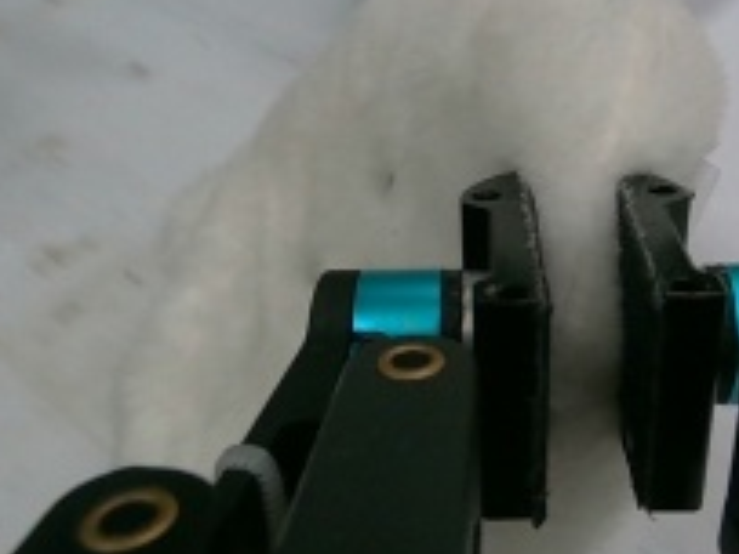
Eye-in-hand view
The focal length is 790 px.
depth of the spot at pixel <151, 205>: 11.4 inches
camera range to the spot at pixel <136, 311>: 9.9 inches
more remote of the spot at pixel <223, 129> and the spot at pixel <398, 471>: the spot at pixel <223, 129>
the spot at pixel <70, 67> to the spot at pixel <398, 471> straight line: 14.6 inches
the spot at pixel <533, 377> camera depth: 3.4 inches
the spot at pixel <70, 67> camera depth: 15.3 inches
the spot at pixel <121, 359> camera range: 9.4 inches
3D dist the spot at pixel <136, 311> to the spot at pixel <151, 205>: 2.0 inches
